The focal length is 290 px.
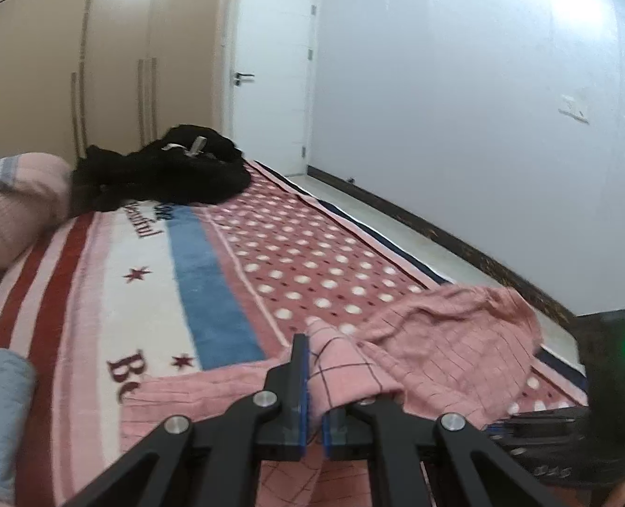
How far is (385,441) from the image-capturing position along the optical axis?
0.201ft

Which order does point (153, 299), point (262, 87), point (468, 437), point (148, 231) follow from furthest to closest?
point (262, 87) > point (148, 231) > point (153, 299) > point (468, 437)

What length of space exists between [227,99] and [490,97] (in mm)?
1952

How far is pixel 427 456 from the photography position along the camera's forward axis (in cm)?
6.3

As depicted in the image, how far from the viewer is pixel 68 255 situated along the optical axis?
0.478m

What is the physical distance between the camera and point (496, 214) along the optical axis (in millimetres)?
1380

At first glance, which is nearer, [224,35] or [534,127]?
[534,127]

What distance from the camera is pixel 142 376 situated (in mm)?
272

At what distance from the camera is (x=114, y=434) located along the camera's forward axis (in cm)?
20.1

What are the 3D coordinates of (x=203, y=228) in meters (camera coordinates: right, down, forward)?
(-0.238, -0.056, 0.601)

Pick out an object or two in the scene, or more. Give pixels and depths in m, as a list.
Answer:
- bed (80, 289): 0.390 m
- pink checked pants (445, 354): 0.289 m

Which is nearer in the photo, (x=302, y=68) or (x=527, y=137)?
(x=527, y=137)

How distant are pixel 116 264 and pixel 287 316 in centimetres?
35.9

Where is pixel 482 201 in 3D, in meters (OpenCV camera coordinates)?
(0.979, -0.309, 1.436)

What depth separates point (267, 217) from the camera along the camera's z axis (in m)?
0.661

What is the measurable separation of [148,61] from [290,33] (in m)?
1.422

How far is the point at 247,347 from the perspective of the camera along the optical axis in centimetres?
33.0

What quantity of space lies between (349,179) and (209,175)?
6.030 ft
